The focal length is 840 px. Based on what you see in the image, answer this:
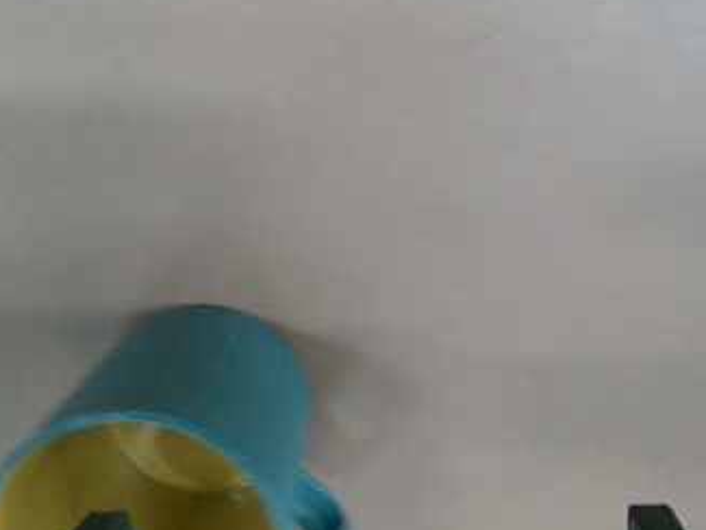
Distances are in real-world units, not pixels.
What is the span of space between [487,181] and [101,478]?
16.5 cm

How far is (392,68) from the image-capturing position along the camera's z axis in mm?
283

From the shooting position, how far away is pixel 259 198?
0.975 feet

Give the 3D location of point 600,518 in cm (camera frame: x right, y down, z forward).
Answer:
(9.6, 9.8, 32.4)

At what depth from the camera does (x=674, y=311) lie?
30.1 centimetres

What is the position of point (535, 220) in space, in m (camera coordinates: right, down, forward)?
(0.065, -0.016, 0.294)

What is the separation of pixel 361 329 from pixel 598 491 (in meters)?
0.112

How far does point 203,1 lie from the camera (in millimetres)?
281

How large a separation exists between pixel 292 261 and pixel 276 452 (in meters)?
0.080

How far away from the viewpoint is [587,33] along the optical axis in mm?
277

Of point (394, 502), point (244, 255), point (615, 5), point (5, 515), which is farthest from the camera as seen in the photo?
point (394, 502)

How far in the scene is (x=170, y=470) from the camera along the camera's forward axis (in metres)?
0.307

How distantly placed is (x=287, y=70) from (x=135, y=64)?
0.167 ft

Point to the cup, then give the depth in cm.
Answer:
(181,409), 22.9 cm

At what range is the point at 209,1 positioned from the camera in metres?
0.281

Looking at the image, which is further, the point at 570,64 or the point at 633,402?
the point at 633,402

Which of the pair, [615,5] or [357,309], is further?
[357,309]

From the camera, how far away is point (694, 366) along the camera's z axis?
306 millimetres
